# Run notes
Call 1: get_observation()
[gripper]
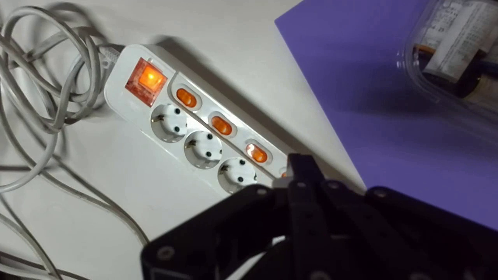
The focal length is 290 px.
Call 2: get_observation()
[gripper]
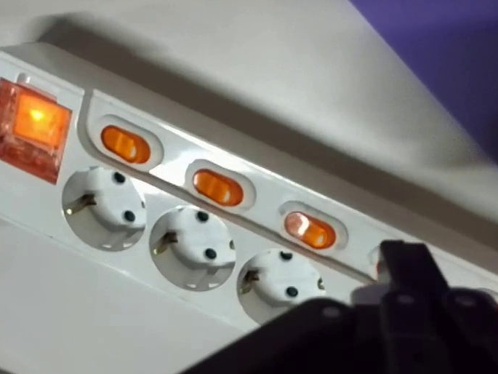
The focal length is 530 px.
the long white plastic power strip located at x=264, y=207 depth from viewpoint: 22.2 cm.
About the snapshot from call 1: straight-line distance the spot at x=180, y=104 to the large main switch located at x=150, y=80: 3.7 cm.
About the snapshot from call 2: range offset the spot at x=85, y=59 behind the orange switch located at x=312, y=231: 4.8 cm.
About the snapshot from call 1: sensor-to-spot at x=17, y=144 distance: 34.7 cm.
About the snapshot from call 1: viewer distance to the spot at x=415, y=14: 24.3 cm.
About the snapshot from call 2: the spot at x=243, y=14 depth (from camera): 23.7 cm.
